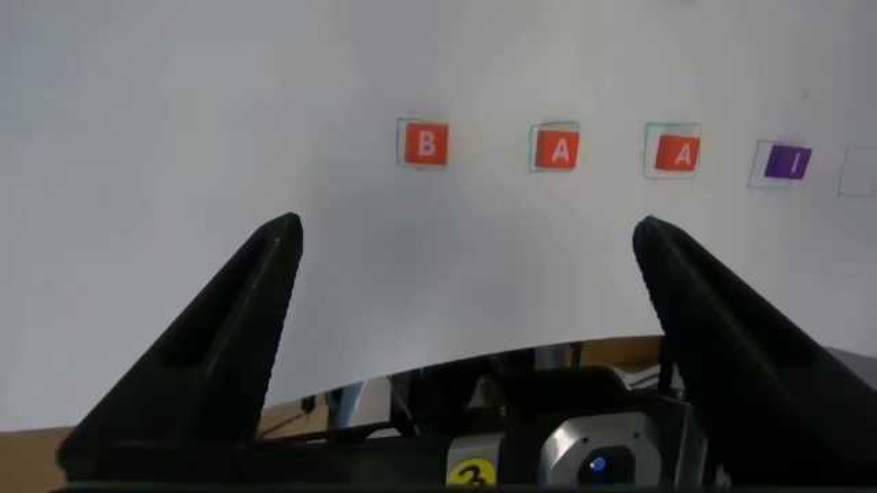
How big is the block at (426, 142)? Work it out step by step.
Real size ≈ 3.0 cm
Endpoints: (425, 165), (428, 124)
Size in the image = √((428 - 425)² + (165 - 124)²) = 41 px
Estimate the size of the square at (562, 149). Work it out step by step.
Real size ≈ 3.3 cm
Endpoints: (538, 148), (577, 150)
Size in the image = √((577 - 538)² + (150 - 148)²) = 39 px
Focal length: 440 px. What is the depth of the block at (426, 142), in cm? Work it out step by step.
Distance from the camera = focal length × real size / size in the image = 440 × 3.0 / 41 = 32.2 cm
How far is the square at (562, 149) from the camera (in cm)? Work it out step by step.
Distance from the camera = focal length × real size / size in the image = 440 × 3.3 / 39 = 37.2 cm
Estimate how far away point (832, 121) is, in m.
0.421
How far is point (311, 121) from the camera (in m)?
0.322
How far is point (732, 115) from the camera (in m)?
0.395
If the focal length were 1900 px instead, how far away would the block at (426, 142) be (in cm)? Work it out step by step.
Distance from the camera = focal length × real size / size in the image = 1900 × 3.0 / 41 = 139.0 cm
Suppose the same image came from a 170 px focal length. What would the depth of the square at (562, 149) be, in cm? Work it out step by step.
Distance from the camera = focal length × real size / size in the image = 170 × 3.3 / 39 = 14.4 cm
